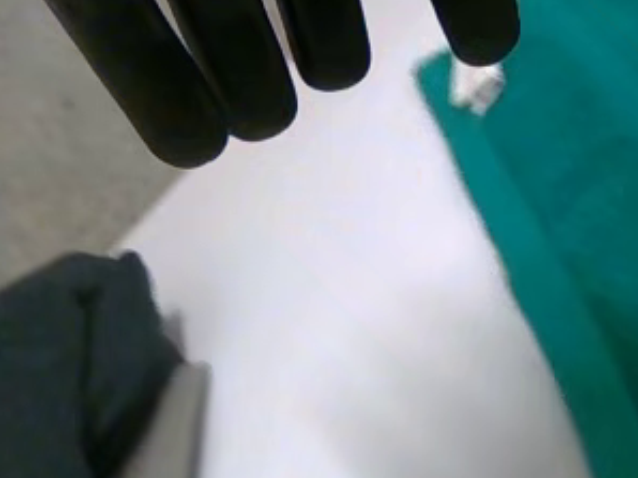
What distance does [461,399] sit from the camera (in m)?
0.285

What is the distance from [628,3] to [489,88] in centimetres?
7.3

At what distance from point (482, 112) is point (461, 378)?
0.138m

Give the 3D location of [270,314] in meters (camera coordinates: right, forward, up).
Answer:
(-0.022, 0.403, -0.035)

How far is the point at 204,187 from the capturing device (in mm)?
606

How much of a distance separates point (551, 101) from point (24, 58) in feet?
1.400

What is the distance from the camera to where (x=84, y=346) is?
385mm

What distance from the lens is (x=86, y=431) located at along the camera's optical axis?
0.358 meters

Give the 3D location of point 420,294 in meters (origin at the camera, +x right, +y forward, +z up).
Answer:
(0.041, 0.336, -0.022)

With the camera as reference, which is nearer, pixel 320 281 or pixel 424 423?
pixel 424 423

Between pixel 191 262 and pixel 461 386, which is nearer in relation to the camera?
pixel 461 386

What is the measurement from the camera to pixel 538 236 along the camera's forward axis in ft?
0.985

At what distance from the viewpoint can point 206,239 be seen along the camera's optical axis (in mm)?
530

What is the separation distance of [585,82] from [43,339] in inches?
10.14

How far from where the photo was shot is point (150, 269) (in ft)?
1.869

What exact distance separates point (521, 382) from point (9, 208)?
48.9 centimetres

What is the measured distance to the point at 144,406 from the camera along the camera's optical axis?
38.4 centimetres

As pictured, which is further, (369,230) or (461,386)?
(369,230)

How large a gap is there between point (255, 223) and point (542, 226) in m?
0.222

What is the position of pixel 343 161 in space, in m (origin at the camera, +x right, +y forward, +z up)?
(0.014, 0.463, 0.042)

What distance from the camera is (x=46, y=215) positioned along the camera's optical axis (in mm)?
666
